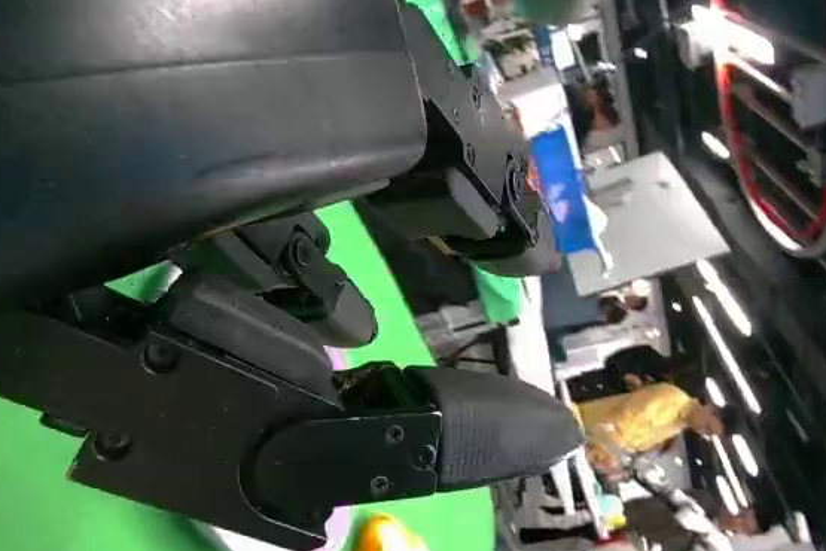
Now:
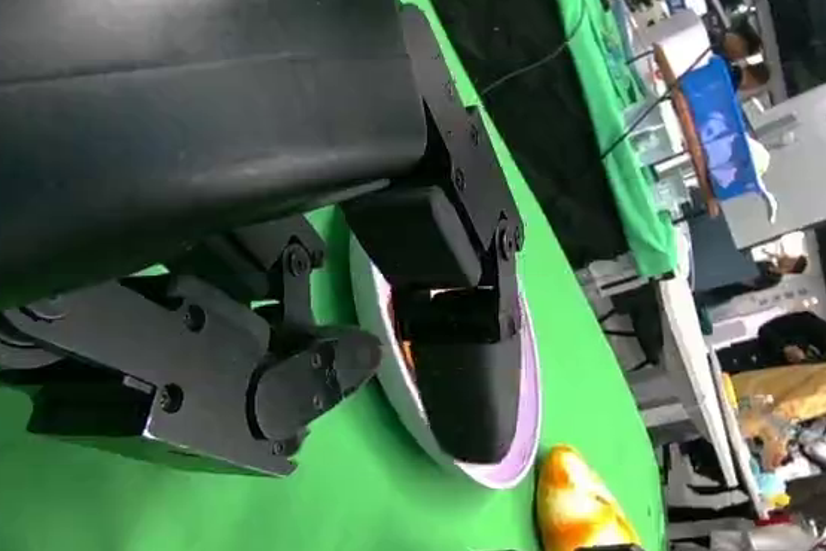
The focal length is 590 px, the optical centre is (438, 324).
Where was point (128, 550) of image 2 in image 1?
out of view
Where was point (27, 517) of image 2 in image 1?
out of view
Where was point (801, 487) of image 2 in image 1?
[635, 508]
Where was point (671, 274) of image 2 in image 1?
[517, 321]
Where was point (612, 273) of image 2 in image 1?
[463, 317]
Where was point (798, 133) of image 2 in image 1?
[634, 194]
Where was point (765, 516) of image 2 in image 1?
[605, 535]
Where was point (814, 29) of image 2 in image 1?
[660, 93]
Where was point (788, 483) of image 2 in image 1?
[625, 504]
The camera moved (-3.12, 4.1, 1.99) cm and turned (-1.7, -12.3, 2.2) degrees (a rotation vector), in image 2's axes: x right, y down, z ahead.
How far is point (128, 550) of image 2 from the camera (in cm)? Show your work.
Same point in image 1: out of view, so can't triangulate
Depth: about 15.0 cm
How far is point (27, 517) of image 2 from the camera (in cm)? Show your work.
Same point in image 1: out of view, so can't triangulate
Depth: about 13.3 cm
